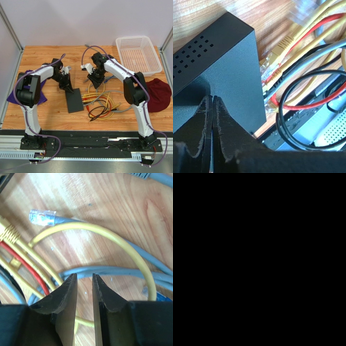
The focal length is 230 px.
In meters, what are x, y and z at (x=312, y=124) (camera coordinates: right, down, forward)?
(0.150, 0.111, 0.719)

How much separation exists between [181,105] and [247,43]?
5.5 centimetres

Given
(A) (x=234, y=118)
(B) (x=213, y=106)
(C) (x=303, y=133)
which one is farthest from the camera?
(C) (x=303, y=133)

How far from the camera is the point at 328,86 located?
54.3 centimetres

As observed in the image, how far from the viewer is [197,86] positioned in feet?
0.426

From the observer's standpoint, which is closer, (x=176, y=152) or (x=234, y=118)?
(x=176, y=152)

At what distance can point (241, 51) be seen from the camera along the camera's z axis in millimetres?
142

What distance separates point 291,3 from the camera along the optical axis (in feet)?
0.668

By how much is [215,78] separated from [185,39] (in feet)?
0.100

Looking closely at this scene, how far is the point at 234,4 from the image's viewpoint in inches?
5.86

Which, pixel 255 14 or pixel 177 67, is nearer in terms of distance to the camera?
pixel 177 67

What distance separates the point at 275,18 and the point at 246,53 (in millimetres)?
67

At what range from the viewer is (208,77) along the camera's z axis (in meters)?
0.133

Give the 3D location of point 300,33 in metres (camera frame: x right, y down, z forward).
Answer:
(0.036, -0.049, 0.219)

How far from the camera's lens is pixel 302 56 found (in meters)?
0.250

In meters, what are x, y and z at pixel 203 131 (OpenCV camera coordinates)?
(-0.021, 0.017, 0.087)

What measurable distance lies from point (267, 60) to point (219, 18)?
0.231 feet

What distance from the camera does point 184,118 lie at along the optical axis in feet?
0.459

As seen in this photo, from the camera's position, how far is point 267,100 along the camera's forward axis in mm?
257

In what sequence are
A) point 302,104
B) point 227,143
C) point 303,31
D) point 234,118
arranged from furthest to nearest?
point 302,104
point 303,31
point 234,118
point 227,143

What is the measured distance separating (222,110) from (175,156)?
8.5 centimetres

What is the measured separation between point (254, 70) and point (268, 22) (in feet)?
0.169

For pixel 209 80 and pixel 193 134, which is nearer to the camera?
pixel 193 134
